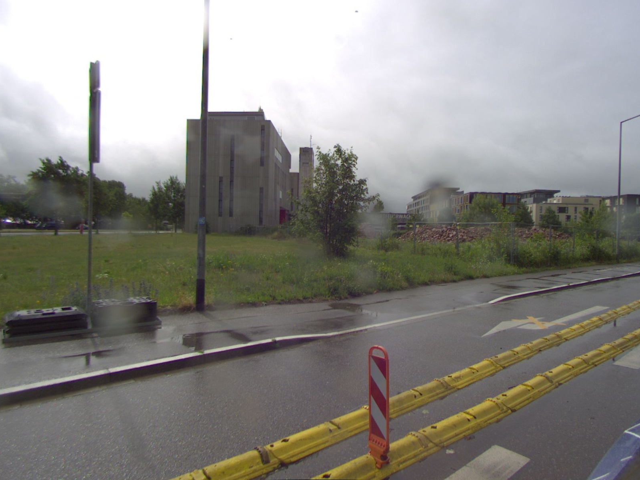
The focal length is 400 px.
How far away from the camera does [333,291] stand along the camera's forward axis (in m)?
9.26

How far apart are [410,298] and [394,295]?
0.53 metres

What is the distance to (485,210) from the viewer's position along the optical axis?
235 feet

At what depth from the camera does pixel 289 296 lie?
27.8 ft

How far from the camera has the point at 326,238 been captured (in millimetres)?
18656

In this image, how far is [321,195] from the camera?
1880cm

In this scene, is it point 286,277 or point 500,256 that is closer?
point 286,277

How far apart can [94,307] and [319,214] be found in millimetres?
12887

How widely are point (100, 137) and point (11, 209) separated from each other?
3731 inches

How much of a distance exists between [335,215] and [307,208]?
1551 mm

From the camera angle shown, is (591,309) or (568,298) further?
(568,298)

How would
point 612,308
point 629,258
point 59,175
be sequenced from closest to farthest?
point 612,308, point 629,258, point 59,175

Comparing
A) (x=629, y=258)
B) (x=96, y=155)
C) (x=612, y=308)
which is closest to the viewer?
(x=96, y=155)

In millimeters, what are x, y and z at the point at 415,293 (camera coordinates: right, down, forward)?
(2423, 1295, 10142)

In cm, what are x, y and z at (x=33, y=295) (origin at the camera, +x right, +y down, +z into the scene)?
(-547, 101, 756)

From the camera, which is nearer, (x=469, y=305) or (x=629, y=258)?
(x=469, y=305)

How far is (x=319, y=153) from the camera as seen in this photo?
61.4 ft

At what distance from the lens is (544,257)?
18.0 m

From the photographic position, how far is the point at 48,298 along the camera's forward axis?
6754 mm

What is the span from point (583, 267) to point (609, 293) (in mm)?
9197

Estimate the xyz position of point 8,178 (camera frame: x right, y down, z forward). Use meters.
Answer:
(-60.28, -11.48, 76.51)

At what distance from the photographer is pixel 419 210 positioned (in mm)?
79891

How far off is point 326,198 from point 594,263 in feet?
48.0
